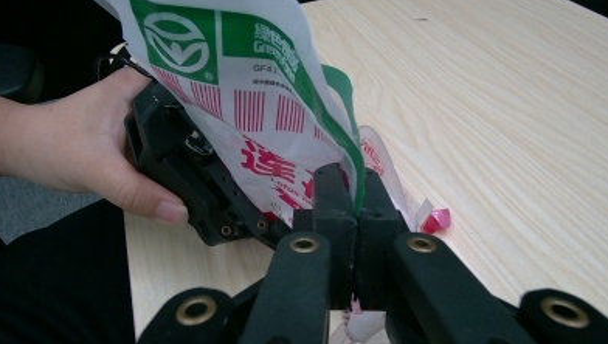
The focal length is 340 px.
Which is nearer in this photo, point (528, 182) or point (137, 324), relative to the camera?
point (137, 324)

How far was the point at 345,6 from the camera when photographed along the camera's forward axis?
1.508 feet

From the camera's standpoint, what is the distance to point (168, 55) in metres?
0.115

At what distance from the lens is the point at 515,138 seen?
0.291m

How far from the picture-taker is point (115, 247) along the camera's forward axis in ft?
1.056

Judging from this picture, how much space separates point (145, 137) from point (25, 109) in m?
0.086

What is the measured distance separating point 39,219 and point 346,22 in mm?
1058

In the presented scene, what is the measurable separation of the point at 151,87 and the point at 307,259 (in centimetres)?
14.6

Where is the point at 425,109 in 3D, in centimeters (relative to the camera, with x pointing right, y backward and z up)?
(11.7, -31.9, 6.0)

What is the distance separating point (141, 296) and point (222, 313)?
190 millimetres

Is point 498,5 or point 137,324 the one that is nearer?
point 137,324

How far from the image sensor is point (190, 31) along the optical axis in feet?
0.280

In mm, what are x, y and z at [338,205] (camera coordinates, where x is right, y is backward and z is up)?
(9, -85, -8)

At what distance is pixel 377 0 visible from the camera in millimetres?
468

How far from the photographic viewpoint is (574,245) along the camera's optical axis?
8.88 inches

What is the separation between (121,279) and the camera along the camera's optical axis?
30.2 cm

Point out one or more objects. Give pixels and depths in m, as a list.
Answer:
- small pink scrap (436,217): 0.233 m

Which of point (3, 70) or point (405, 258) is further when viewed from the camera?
point (3, 70)
